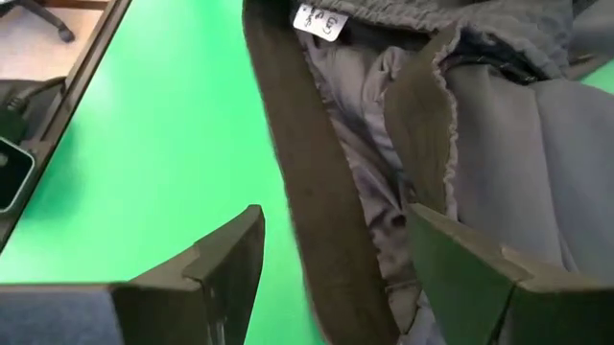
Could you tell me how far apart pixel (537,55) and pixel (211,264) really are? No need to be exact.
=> Roughly 22 cm
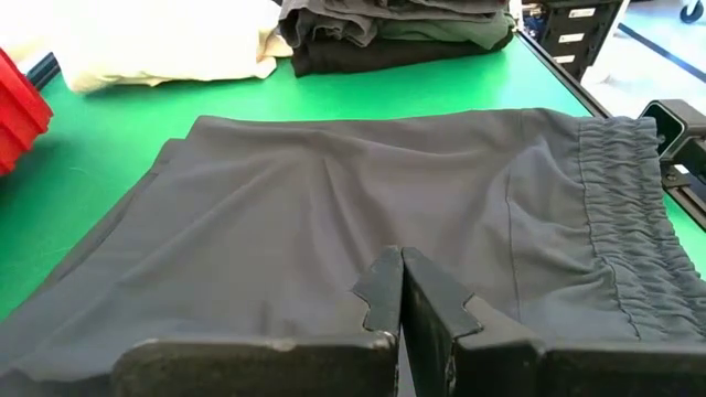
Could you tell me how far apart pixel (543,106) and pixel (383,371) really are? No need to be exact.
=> Roughly 46 cm
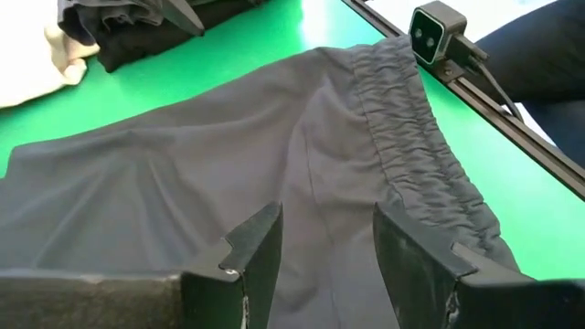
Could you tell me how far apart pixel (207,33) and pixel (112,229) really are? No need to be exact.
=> Roughly 30 cm
